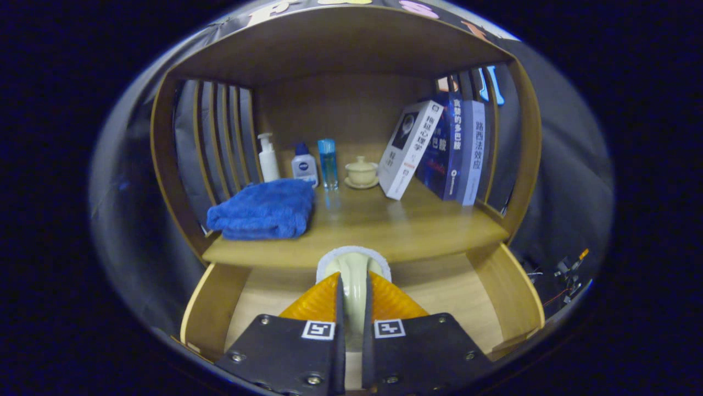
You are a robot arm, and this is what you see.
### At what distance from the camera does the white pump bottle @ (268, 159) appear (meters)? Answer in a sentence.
Measured from the camera, the white pump bottle @ (268, 159) is 0.398 m away.

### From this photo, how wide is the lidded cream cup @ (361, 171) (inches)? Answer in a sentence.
For the lidded cream cup @ (361, 171), the width is 2.8 in.

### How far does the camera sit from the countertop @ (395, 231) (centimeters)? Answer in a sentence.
In camera coordinates, the countertop @ (395, 231) has a depth of 27.8 cm.

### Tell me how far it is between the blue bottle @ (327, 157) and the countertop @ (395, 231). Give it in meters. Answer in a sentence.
From the blue bottle @ (327, 157) to the countertop @ (395, 231) it is 0.245 m.

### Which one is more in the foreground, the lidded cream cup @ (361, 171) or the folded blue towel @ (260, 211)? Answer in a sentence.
Checking the lidded cream cup @ (361, 171) against the folded blue towel @ (260, 211), the one with less depth is the folded blue towel.

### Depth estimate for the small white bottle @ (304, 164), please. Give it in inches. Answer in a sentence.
The depth of the small white bottle @ (304, 164) is 16.6 in.

